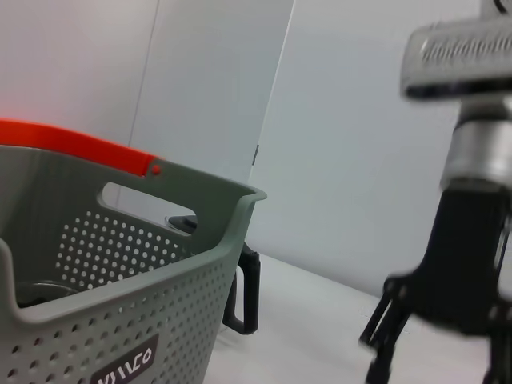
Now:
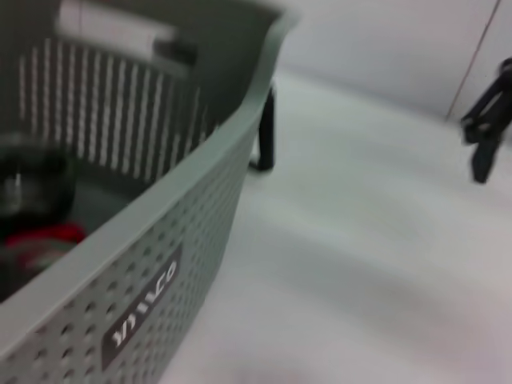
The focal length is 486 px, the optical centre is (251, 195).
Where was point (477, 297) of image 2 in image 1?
out of view
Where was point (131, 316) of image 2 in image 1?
[112, 374]
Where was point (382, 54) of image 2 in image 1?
[369, 251]
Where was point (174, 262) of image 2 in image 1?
[150, 349]
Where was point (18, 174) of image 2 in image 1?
hidden
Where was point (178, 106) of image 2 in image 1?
hidden
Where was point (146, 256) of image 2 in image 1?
[129, 327]
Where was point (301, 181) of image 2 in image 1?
[284, 347]
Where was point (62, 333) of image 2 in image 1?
[68, 349]
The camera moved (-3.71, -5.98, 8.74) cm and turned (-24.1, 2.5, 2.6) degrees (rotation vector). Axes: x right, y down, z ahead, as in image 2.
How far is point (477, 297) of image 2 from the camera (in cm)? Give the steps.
Match in image 1: out of view, so can't triangulate
Depth ≈ 40.4 cm
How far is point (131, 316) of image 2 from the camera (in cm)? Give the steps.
Match in image 1: (112, 374)
Lens distortion: small
With the camera's turn undone = (112, 374) rotated by (24.1, -2.5, -2.6) degrees = (101, 169)
Parallax in y = 169 - 316 = -147 px
Pixels from centre = 169 - 195 = -26 px
Depth = (focal length * move down - pixels from centre * move ahead) / parallax = (486 * (-5.98) - (-26) * 8.74) / (-147) = (-2906.28 - (-227.24)) / (-147) = -2679.04 / (-147) = 18.2 cm
